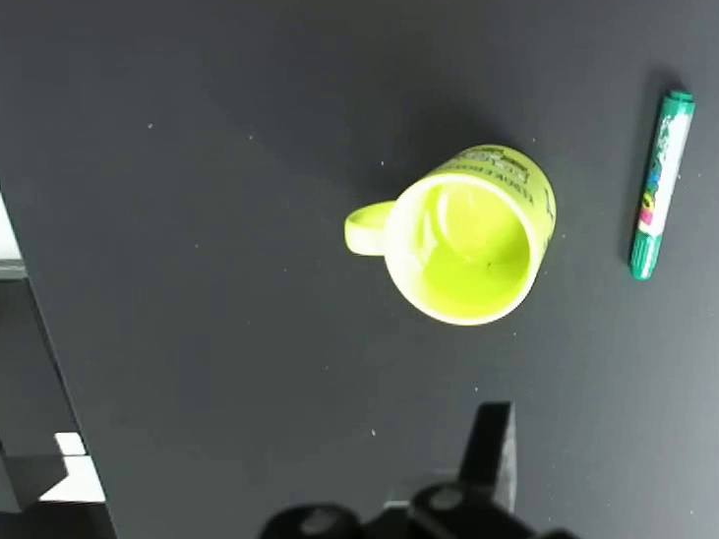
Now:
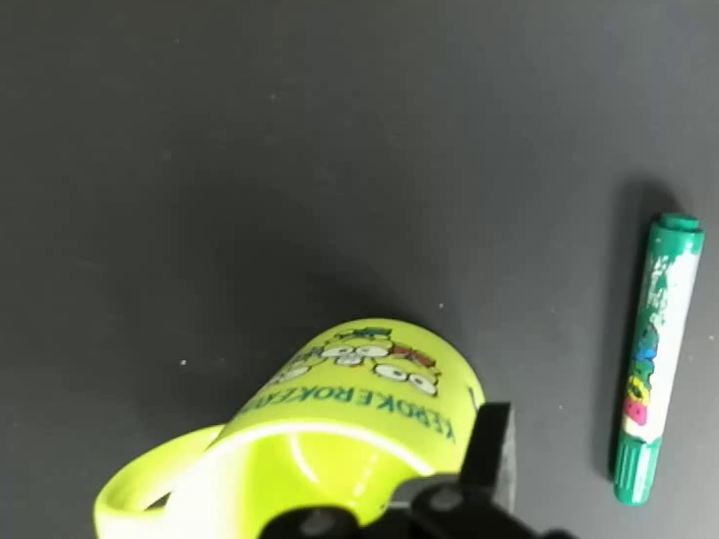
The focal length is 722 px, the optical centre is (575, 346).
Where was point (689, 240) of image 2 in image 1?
[684, 106]
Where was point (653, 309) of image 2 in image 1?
[659, 149]
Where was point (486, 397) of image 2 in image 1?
[555, 199]
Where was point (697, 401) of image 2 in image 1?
[687, 216]
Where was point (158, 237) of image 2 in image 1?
[374, 84]
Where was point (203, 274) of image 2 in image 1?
[396, 108]
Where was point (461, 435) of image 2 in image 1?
[536, 204]
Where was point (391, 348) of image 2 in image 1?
[503, 157]
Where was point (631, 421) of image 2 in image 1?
[642, 222]
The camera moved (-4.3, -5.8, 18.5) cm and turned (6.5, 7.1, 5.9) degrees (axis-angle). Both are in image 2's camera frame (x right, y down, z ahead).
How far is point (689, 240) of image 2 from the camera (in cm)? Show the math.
Same point in image 1: (684, 106)
Lens distortion: small
Without the rotation = (684, 106) rotated by (-6.5, -7.1, -5.9) degrees = (572, 191)
Shift in x = 572 − 689 = -117 px
Pixels from centre = 572 − 575 = -3 px
Depth = (focal length × move right − pixels from centre × move ahead) ÷ shift = (722 × (-4.3) − (-3) × 18.5) ÷ (-117) = (-3104.6 − (-55.5)) ÷ (-117) = -3049.1 ÷ (-117) = 26.1 cm
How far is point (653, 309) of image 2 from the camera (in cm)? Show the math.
Same point in image 1: (659, 149)
Lens distortion: small
Without the rotation = (659, 149) rotated by (-6.5, -7.1, -5.9) degrees = (552, 233)
Shift in x = 552 − 653 = -101 px
Pixels from centre = 552 − 575 = -23 px
Depth = (focal length × move right − pixels from centre × move ahead) ÷ shift = (722 × (-4.3) − (-23) × 18.5) ÷ (-101) = (-3104.6 − (-425.5)) ÷ (-101) = -2679.1 ÷ (-101) = 26.5 cm
